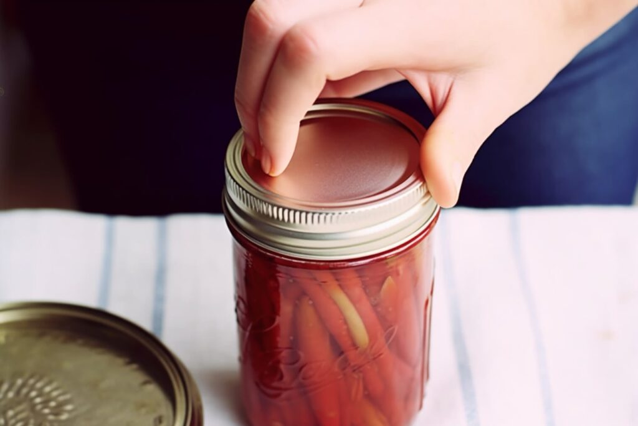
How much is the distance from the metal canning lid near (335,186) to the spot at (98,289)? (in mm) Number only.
166

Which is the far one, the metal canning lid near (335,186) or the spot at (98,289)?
spot at (98,289)

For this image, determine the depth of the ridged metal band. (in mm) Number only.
435

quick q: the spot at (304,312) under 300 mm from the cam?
no

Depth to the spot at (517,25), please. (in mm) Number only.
486

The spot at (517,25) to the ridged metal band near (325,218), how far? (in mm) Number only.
114

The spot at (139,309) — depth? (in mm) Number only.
564

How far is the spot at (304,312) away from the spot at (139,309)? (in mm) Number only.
134

